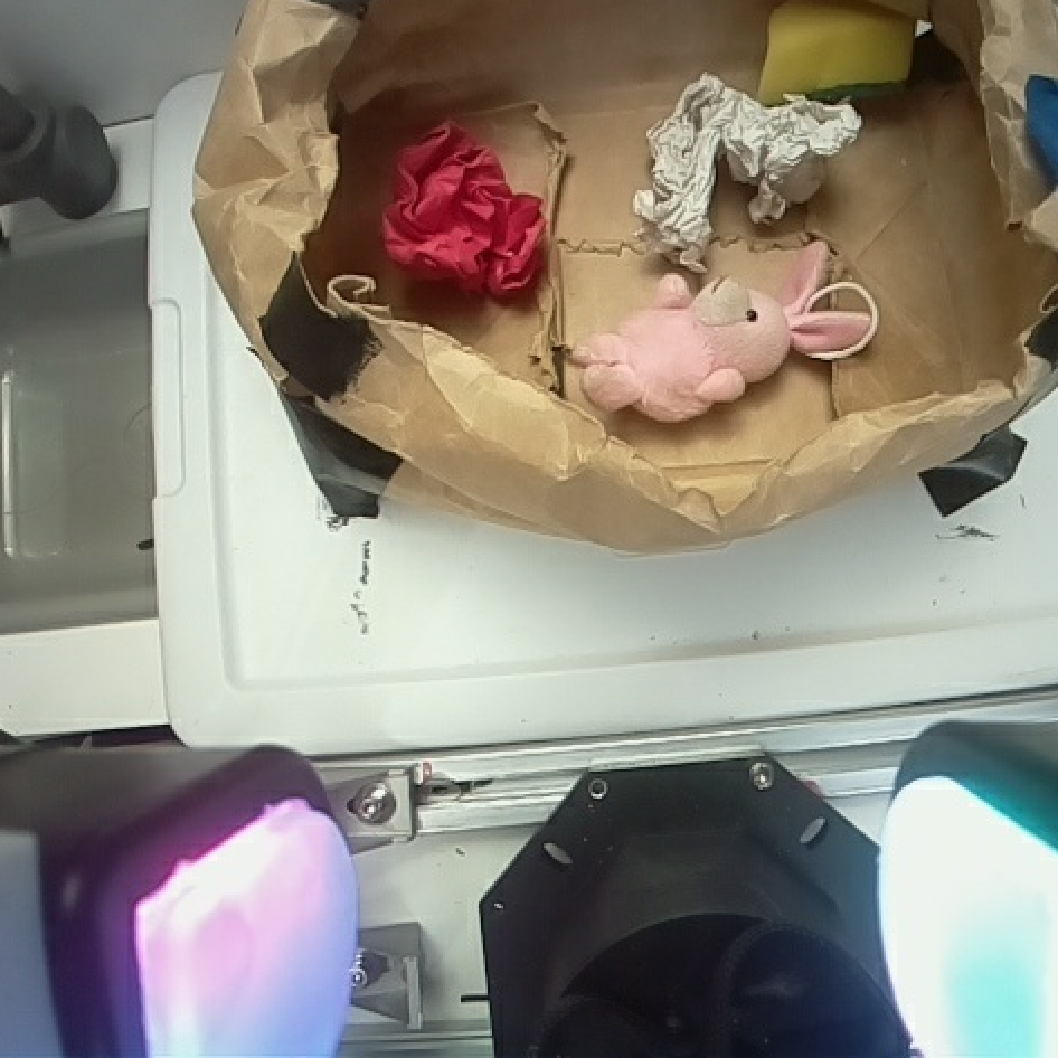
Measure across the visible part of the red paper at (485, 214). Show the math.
Actual span ≈ 5.5 cm
Edges: (395, 192), (547, 230)
Span in the image = sqrt((547 - 395)^2 + (230 - 192)^2) = 157 px
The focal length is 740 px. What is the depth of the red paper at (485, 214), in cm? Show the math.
Distance = focal length * actual span / span in the image = 740 * 5.5 / 157 = 25.9 cm
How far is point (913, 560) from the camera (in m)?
0.284
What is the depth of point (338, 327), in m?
0.167
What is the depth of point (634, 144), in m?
0.299
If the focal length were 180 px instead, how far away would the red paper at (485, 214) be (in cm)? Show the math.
Distance = focal length * actual span / span in the image = 180 * 5.5 / 157 = 6.3 cm
